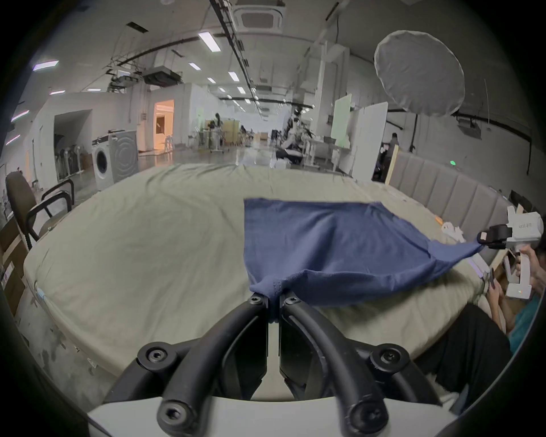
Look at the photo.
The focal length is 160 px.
Q1. Depth to the surface at 224,169, please.
A1. 90.5 cm.

Q2. Give the depth of the surface at 184,305 relative to the camera.
A2. 19.5 cm.

Q3. Which lies at a shorter distance from the camera: the surface at 145,134 or the surface at 295,135?
A3. The surface at 295,135.

